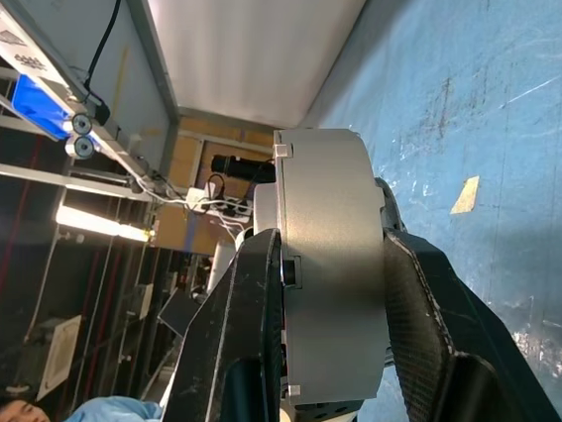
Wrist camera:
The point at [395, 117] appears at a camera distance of 0.421 m.
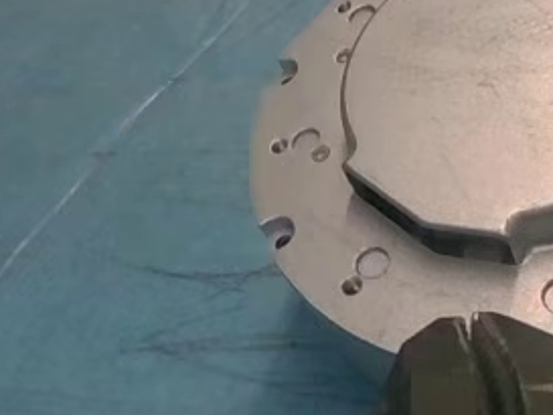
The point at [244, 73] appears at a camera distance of 0.243 m.
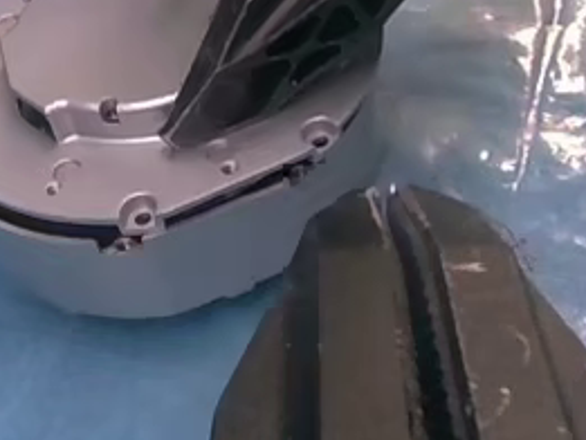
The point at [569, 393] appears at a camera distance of 0.069 m.
